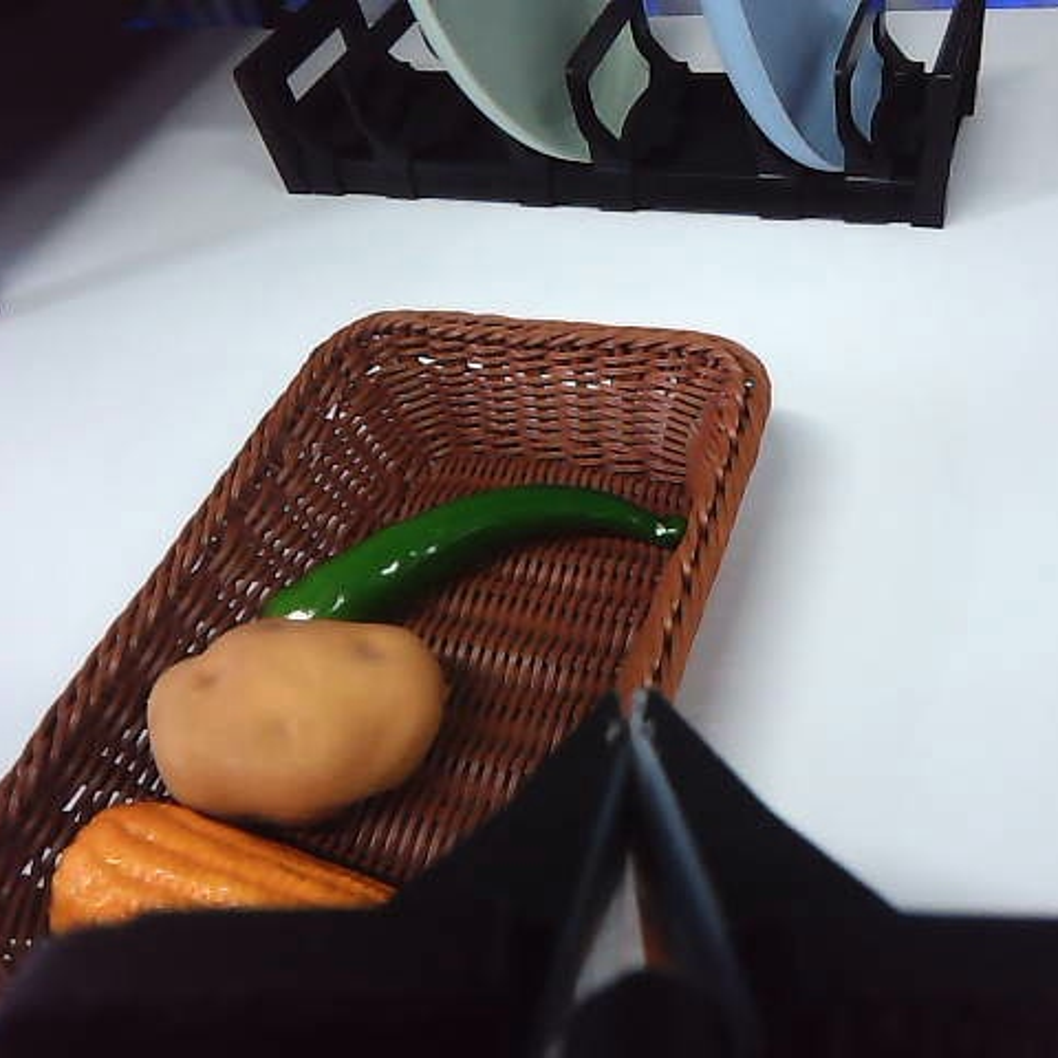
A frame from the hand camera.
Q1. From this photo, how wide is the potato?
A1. Side to side, the width of the potato is about 2.4 in.

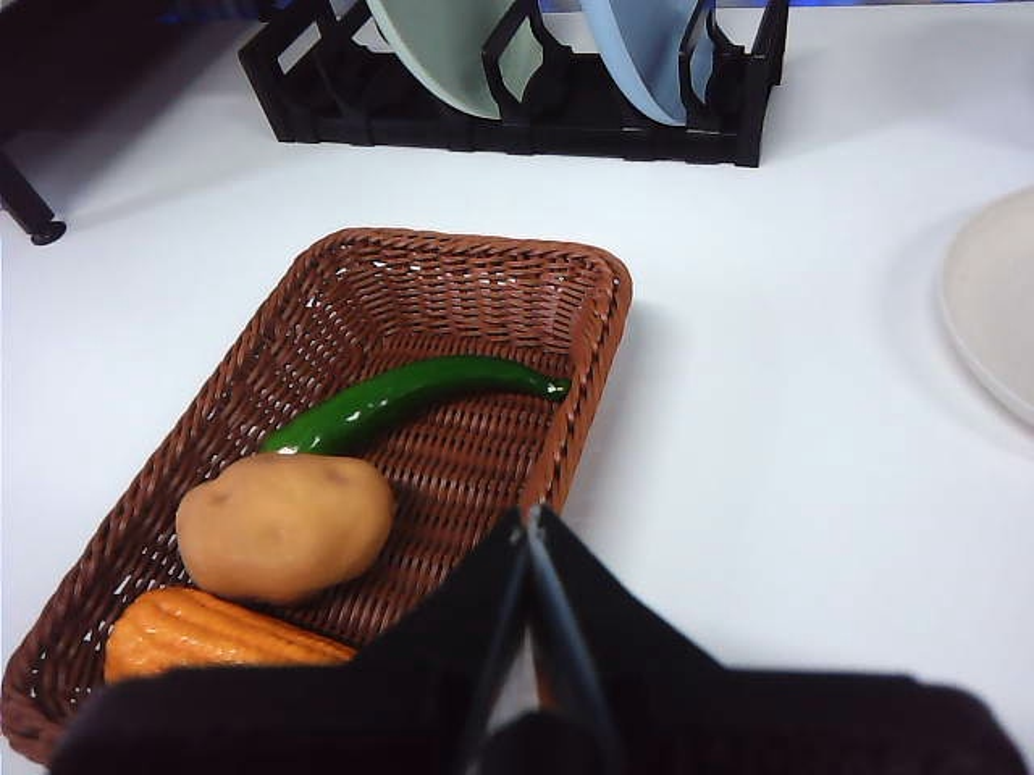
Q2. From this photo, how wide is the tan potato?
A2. Side to side, the width of the tan potato is about 2.4 in.

